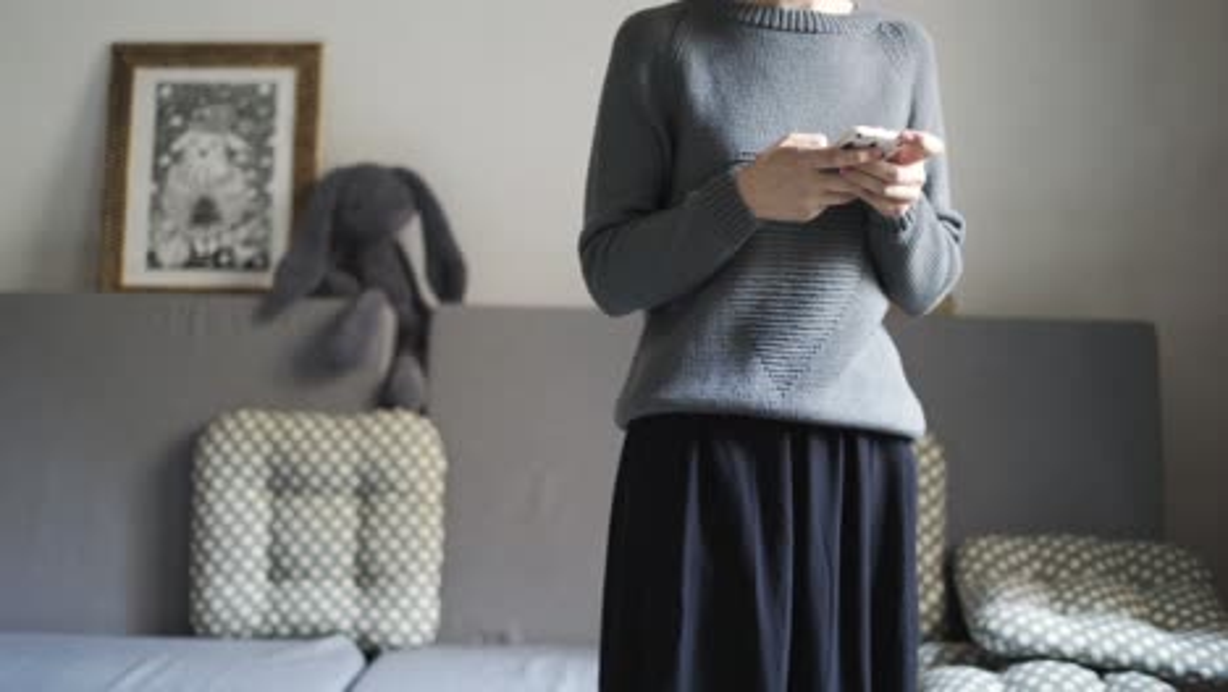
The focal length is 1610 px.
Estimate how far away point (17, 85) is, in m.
2.790
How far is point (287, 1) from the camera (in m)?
2.732
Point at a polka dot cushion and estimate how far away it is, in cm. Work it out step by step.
Position in the image: (318, 528)
Edges: (192, 522), (442, 530)
Span in the image = sqrt((442 - 192)^2 + (530 - 522)^2) = 250 px
Physical span: about 37.5 cm
Depth = focal length * physical span / span in the image = 1610 * 37.5 / 250 = 241.5 cm
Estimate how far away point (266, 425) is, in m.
2.453
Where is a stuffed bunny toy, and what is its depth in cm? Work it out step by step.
Position in the image: (373, 268)
Edges: (350, 166), (405, 407)
Span in the image = sqrt((405 - 350)^2 + (407 - 166)^2) = 247 px
Physical span: about 39.4 cm
Depth = focal length * physical span / span in the image = 1610 * 39.4 / 247 = 256.8 cm
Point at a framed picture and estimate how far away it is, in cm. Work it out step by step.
Position in the image: (205, 163)
Edges: (156, 289), (253, 45)
Span in the image = sqrt((253 - 156)^2 + (289 - 45)^2) = 263 px
Physical span: about 44.0 cm
Depth = focal length * physical span / span in the image = 1610 * 44.0 / 263 = 269.4 cm
